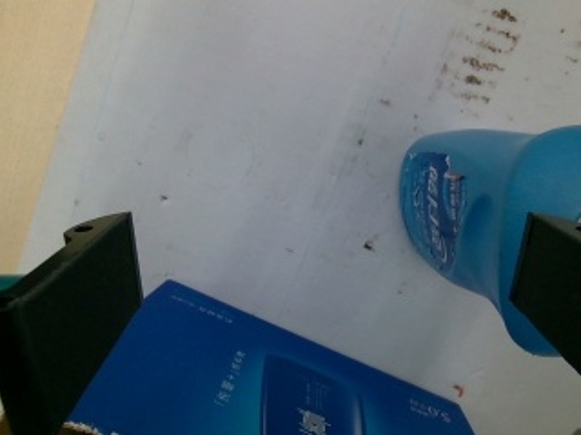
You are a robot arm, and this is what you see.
The spot at pixel (558, 252) lies at roughly 82 millimeters from the camera.
Between the box at (269, 372) and the bottle at (487, 209), the one closer to the camera is the bottle.
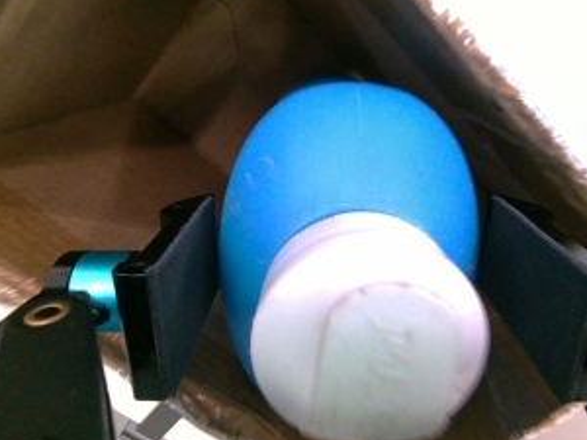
The spot at pixel (511, 403) lies at roughly 109 millimeters from the camera.
Between the spot at pixel (237, 90) and the spot at pixel (130, 30), the one closer to the camera is the spot at pixel (130, 30).
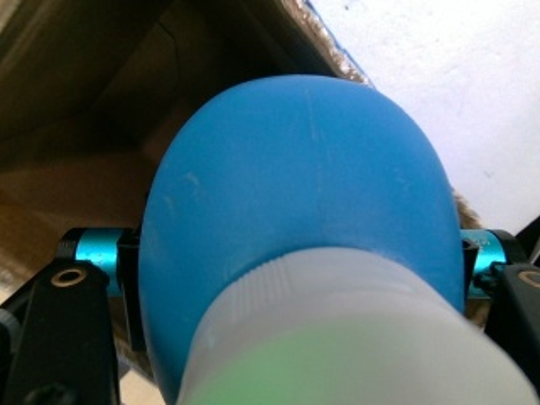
The blue bottle at (299, 210) lies at roughly 79 millimeters from the camera.
Between the spot at pixel (88, 132) and the spot at pixel (115, 80), the one closer to the camera is the spot at pixel (88, 132).
